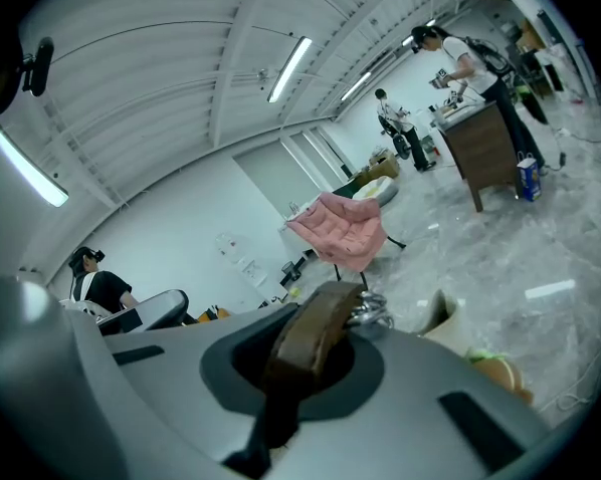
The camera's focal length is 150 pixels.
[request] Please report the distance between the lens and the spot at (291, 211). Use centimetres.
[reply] 309.1 centimetres
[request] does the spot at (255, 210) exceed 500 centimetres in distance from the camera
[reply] No
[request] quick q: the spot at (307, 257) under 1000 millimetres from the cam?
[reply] No
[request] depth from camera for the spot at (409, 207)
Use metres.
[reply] 1.708 metres
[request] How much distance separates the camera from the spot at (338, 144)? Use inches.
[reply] 170.5 inches
